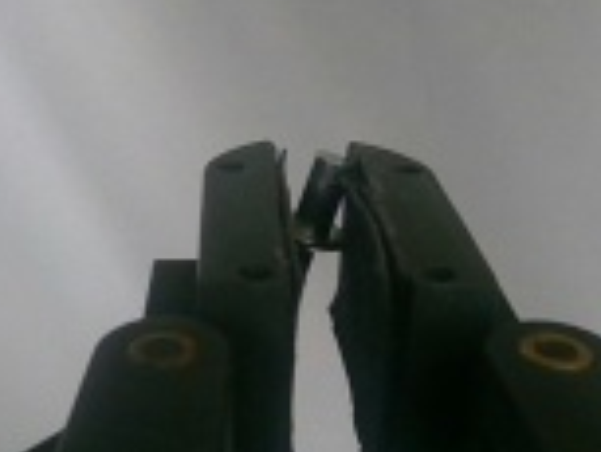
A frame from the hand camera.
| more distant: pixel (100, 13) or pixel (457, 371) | Pixel (100, 13). |
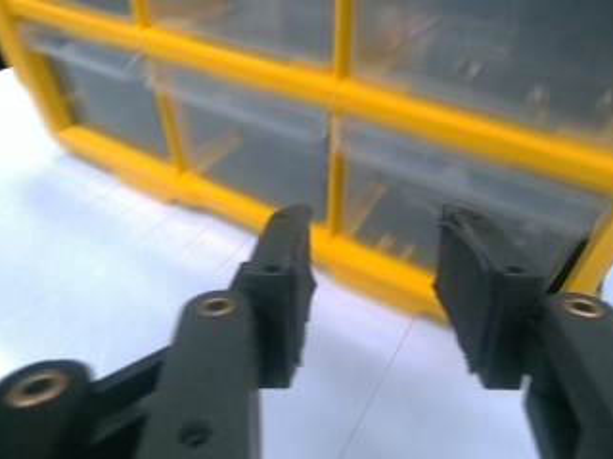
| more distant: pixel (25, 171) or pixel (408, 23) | Pixel (25, 171). |
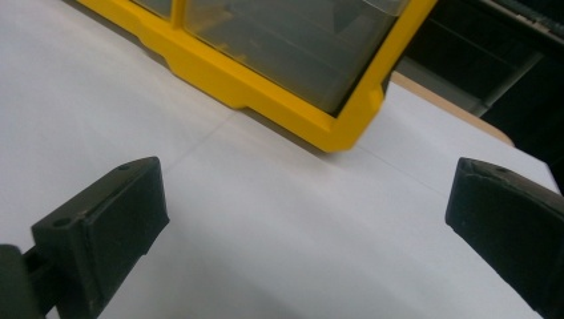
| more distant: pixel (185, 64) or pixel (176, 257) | Pixel (185, 64). |
